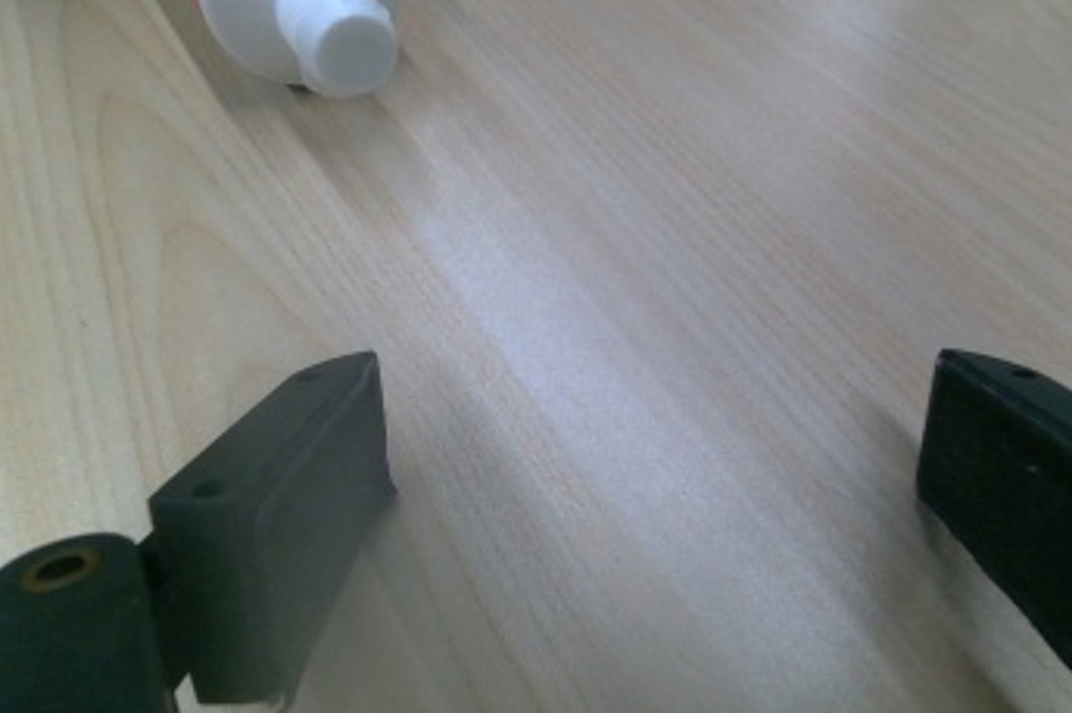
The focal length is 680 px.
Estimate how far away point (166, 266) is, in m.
0.12
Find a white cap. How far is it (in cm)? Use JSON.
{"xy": [335, 26], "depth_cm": 12.5}
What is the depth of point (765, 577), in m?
0.10
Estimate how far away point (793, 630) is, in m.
0.10
